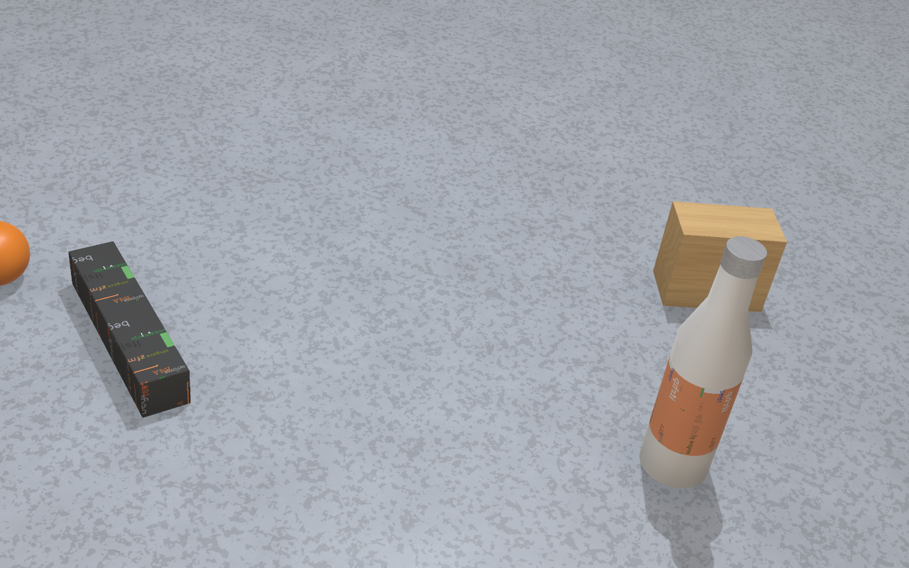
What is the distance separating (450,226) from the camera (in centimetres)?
121.2

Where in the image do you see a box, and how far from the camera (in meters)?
(130, 329), 0.970 meters

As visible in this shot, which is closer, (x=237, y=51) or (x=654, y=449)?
(x=654, y=449)

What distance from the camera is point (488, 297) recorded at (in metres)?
1.124

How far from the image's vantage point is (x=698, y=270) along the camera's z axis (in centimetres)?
111.9

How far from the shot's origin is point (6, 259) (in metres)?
1.023

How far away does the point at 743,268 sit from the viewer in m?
0.827

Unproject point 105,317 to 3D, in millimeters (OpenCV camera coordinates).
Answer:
(-303, 29, 979)

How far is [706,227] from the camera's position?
1105mm

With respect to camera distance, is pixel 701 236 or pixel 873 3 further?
pixel 873 3

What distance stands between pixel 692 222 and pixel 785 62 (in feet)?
2.048

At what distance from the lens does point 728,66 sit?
1.593 meters

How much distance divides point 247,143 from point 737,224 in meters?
0.556

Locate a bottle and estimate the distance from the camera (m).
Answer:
[704,373], 0.874 m

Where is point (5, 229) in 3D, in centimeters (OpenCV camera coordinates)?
(-41.1, -5.0, 103.3)

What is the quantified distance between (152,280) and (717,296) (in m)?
0.542

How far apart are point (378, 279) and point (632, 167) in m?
0.388

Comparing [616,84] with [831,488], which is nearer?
[831,488]

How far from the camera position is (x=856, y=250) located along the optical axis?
1.264 meters
